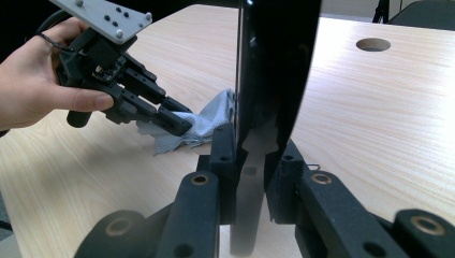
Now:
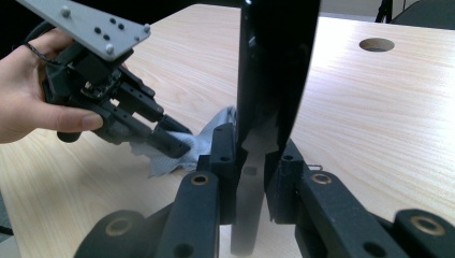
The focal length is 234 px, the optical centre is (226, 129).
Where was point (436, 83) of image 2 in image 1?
[431, 82]
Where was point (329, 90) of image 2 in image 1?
[327, 89]
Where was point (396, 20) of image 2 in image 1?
[393, 21]
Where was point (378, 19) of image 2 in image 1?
[375, 20]
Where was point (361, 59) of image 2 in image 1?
[358, 59]
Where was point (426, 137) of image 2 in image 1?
[421, 134]
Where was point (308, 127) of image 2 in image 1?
[306, 125]
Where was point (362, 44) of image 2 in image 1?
[359, 44]
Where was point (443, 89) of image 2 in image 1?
[438, 88]
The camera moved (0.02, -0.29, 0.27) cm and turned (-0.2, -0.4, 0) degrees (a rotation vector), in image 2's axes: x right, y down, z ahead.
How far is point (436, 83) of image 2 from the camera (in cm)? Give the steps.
Match in image 1: (431, 82)
Lens distortion: small
Without the rotation = (431, 82) rotated by (0.2, 0.4, 0) degrees = (434, 81)
Shift in x = 434 - 436 = -2 px, too small to triangulate
Depth: about 28.8 cm
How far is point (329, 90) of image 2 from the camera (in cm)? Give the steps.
Match in image 1: (327, 89)
Lens distortion: small
Without the rotation = (327, 89) rotated by (0.2, 0.4, 0) degrees = (329, 88)
Shift in y = 88 - 90 = -2 px, too small to triangulate
Depth: about 31.3 cm
